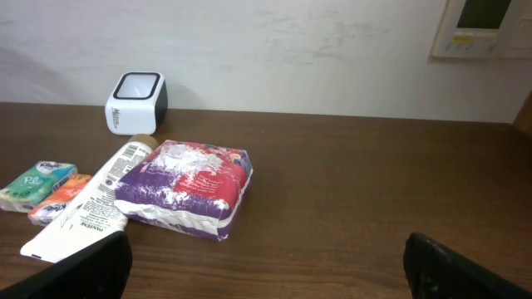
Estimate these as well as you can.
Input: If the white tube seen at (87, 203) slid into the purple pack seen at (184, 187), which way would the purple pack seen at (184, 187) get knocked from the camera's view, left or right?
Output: right
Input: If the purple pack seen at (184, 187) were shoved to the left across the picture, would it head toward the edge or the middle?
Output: the edge
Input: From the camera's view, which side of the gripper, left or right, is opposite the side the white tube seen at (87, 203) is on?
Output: right
